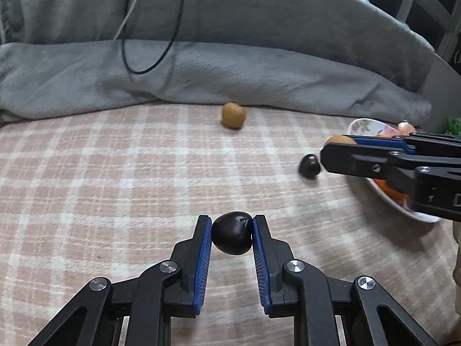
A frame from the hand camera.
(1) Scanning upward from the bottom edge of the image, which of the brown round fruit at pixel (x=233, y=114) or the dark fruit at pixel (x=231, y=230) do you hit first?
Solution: The dark fruit.
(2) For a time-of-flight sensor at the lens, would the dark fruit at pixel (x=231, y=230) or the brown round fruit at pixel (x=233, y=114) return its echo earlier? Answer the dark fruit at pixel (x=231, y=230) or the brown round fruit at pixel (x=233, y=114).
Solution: The dark fruit.
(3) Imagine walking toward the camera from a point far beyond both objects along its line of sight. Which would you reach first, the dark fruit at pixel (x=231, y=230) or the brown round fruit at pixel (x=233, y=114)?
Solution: The brown round fruit.
